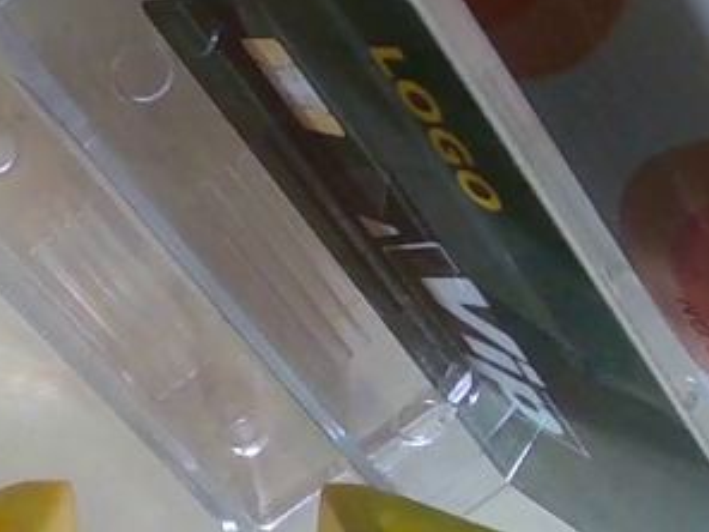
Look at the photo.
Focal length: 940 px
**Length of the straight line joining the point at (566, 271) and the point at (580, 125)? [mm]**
The vector from the point at (566, 271) to the point at (580, 125) has a length of 24 millimetres.

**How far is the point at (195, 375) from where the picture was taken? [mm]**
From the viewpoint of this photo, the point at (195, 375) is 148 millimetres away.

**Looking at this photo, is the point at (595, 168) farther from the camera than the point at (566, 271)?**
Yes.

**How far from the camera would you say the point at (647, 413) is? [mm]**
The camera sees the point at (647, 413) at a depth of 82 millimetres.

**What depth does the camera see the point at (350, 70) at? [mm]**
From the lens, the point at (350, 70) is about 71 millimetres away.

